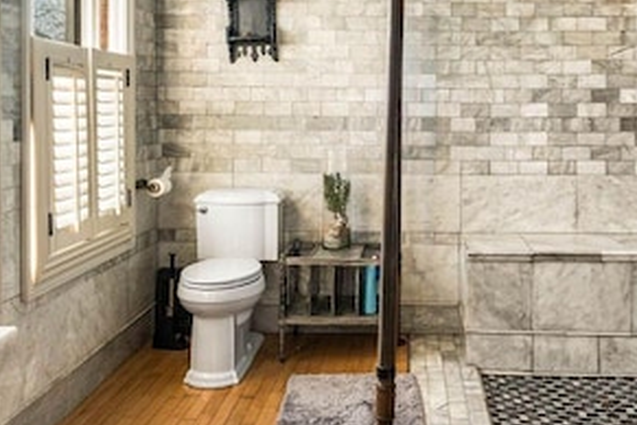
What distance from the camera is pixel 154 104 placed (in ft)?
13.5

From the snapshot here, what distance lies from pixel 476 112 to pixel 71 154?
2.05 m

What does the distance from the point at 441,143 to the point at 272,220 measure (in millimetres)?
999

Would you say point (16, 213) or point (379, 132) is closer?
point (16, 213)

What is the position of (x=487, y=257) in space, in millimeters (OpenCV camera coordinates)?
(822, 211, 3544)

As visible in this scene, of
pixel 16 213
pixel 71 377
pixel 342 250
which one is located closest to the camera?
pixel 16 213

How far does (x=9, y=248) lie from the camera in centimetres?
275

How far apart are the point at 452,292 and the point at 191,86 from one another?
6.03 feet

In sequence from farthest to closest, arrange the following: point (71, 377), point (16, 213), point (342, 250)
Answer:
point (342, 250), point (71, 377), point (16, 213)

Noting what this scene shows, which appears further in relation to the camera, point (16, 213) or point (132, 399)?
point (132, 399)

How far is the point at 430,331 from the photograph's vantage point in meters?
4.13

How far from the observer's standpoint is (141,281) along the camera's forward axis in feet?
13.3

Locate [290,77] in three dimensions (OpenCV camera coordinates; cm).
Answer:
(-15, -75, 403)

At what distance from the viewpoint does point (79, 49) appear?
125 inches

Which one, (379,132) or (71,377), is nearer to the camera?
(71,377)

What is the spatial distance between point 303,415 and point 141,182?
1492mm

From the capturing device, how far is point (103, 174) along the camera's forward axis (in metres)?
3.49

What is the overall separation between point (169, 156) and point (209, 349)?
1172 millimetres

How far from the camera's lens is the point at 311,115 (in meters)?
4.05

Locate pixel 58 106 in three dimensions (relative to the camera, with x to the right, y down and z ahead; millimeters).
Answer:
(-1035, -439, 3042)

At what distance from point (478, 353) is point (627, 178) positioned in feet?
4.12

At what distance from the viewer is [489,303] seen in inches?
141

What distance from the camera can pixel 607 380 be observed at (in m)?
3.49
